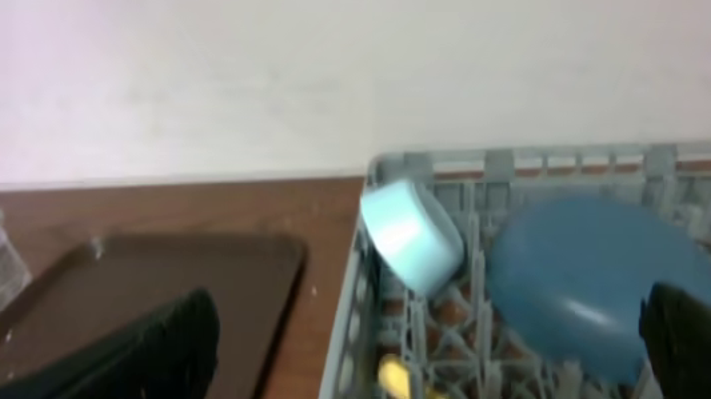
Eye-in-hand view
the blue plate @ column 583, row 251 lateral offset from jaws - 5.2 in to the right
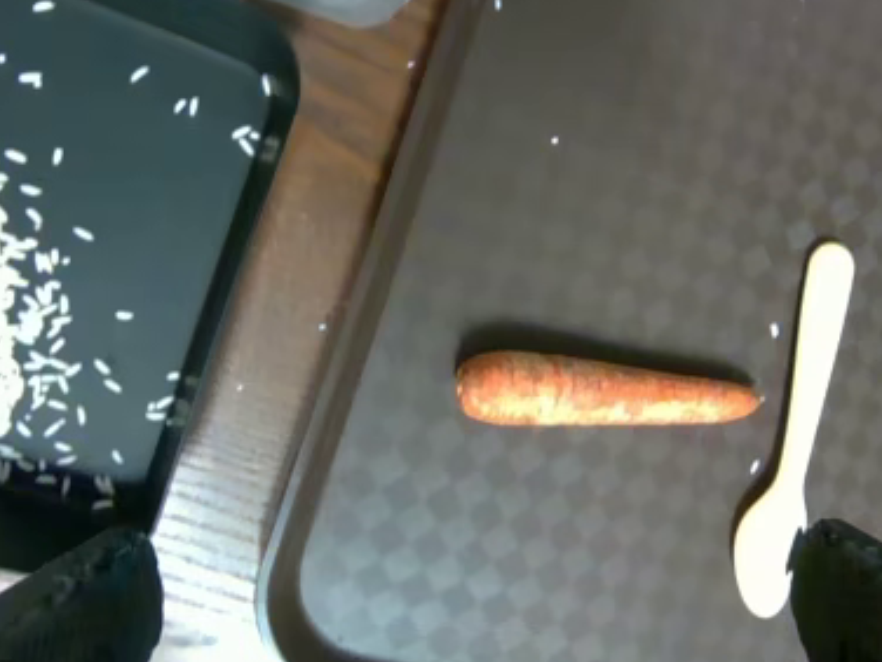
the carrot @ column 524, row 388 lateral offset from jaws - 0.8 in to the right
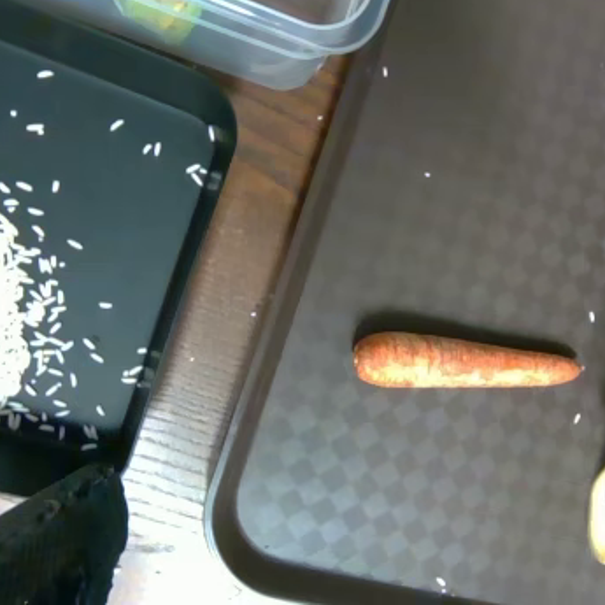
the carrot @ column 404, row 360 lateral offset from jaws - 0.8 in to the right
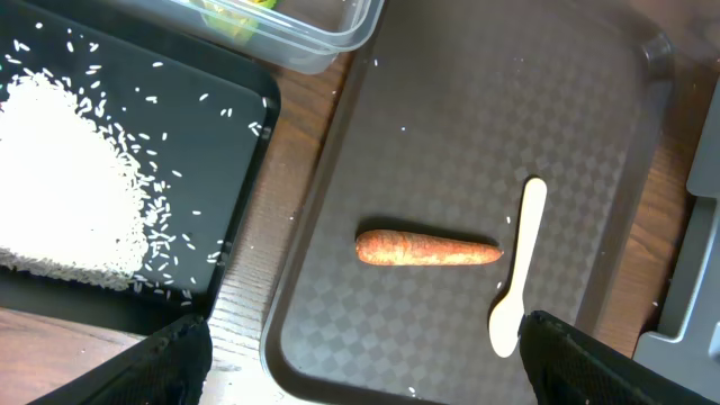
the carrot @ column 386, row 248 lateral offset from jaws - 0.7 in to the right
